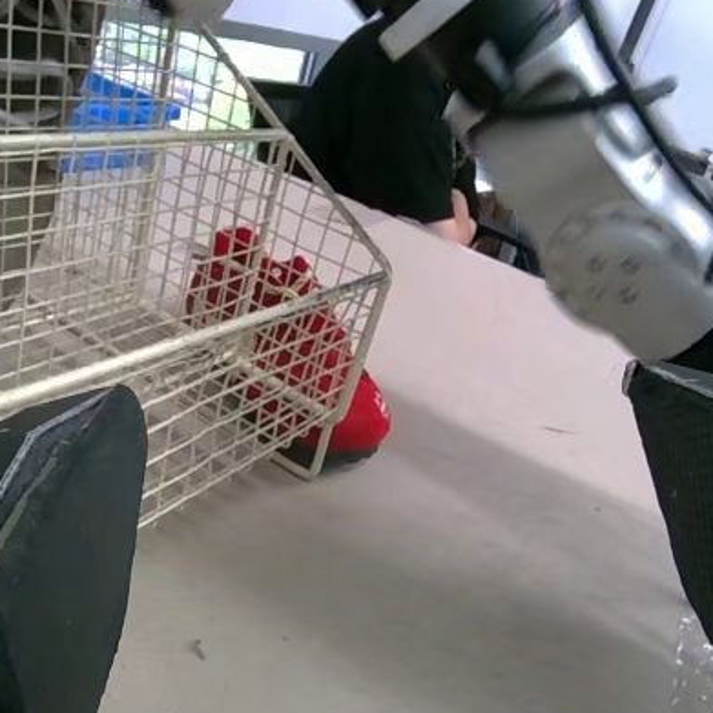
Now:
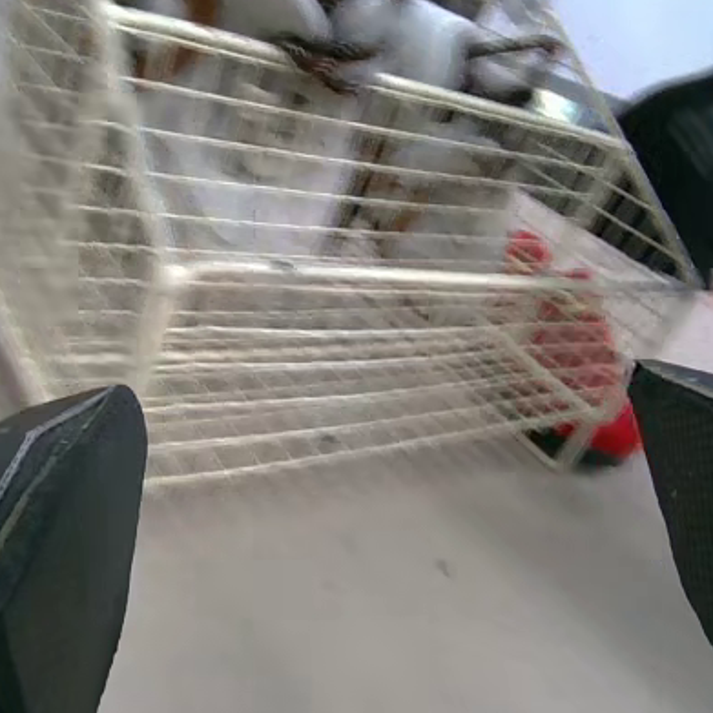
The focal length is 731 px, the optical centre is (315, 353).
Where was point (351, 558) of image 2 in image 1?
hidden
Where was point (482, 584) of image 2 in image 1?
[242, 658]
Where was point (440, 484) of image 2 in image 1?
[185, 546]
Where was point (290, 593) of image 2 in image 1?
out of view
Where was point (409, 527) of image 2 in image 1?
[152, 619]
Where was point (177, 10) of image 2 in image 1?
out of view
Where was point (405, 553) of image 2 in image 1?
[150, 656]
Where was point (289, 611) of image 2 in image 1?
out of view
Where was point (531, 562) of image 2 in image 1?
[295, 606]
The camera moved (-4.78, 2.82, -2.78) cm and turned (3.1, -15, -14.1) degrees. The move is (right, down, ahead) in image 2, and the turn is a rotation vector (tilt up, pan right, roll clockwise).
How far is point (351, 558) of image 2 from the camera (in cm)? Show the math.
Match in image 1: hidden, so can't triangulate
Depth by eye ≈ 24.7 cm
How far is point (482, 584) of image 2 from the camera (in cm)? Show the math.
Match in image 1: (242, 658)
Lens distortion: small
Without the rotation = (242, 658) rotated by (-3.1, 15, 14.1) degrees = (354, 700)
Shift in x = 354 - 482 = -128 px
Pixels from centre = 354 - 315 = 39 px
Depth = (focal length · move right - pixels from centre · move ahead) / shift = (731 · (-4.78) - 39 · (-2.78)) / (-128) = (-3494.18 - (-108.42)) / (-128) = -3385.76 / (-128) = 26.5 cm
